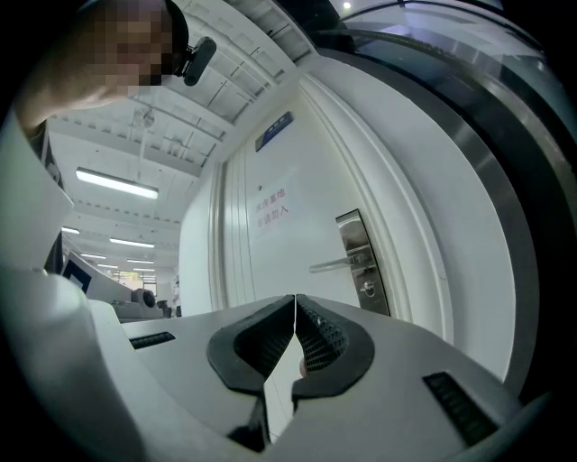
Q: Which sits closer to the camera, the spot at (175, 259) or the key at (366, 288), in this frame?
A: The key at (366, 288).
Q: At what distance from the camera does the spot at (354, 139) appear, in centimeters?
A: 33.1 cm.
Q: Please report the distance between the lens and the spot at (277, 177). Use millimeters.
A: 573 mm.
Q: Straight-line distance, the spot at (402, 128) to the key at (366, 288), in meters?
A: 0.432 m.
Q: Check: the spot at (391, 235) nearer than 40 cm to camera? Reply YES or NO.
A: YES.
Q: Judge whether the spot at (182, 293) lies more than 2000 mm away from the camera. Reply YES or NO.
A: NO.
